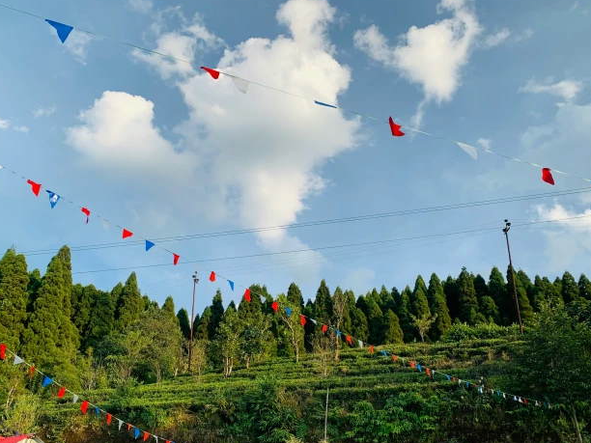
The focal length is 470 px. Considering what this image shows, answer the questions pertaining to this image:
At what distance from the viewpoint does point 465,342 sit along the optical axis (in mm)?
27526

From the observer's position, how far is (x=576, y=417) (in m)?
15.4

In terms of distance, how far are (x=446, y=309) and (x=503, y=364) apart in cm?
2049

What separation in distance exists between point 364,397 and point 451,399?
11.6ft

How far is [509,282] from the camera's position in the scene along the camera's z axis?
41278mm

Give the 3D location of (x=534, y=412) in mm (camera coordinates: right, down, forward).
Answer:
(8138, 6540, 16155)

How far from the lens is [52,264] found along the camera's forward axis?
127ft

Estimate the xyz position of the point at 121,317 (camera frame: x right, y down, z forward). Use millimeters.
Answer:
(-16378, 9028, 43738)

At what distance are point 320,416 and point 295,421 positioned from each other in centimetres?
107

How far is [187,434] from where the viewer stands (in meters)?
20.0

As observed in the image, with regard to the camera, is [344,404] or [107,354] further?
[107,354]

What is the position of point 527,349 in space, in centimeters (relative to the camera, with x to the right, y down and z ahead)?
(788, 438, 1616)

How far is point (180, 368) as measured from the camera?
116 feet

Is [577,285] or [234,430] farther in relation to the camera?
[577,285]

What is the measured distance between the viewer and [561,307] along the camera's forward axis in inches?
720

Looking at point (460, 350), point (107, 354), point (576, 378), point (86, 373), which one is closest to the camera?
point (576, 378)

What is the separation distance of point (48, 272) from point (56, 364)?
1143 centimetres

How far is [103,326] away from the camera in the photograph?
42525 millimetres

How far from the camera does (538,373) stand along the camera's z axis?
1535 cm

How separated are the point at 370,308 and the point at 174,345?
18.7m

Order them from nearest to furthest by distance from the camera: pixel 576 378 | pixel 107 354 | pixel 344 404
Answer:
pixel 576 378
pixel 344 404
pixel 107 354

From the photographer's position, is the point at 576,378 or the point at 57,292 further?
the point at 57,292

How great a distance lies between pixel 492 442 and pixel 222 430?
1058cm
